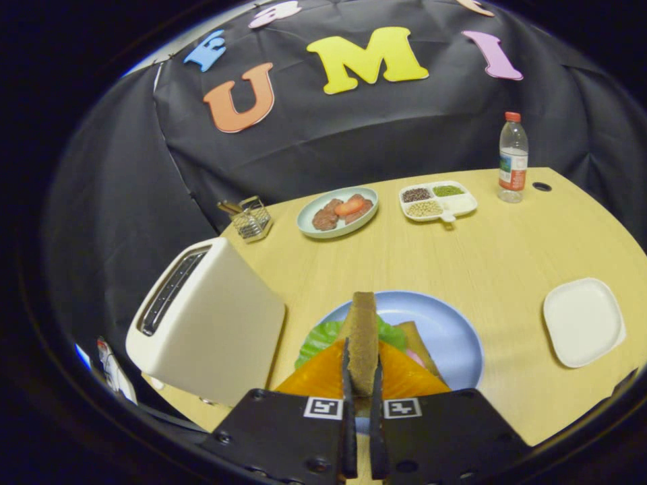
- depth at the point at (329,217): 0.507 meters.
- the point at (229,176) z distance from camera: 0.805 meters.
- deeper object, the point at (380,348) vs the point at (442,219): The point at (442,219).
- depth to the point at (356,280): 0.331 meters.
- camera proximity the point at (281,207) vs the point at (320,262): The point at (320,262).
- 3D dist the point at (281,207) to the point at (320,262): 0.377 meters.
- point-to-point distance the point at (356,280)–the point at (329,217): 0.225 meters.
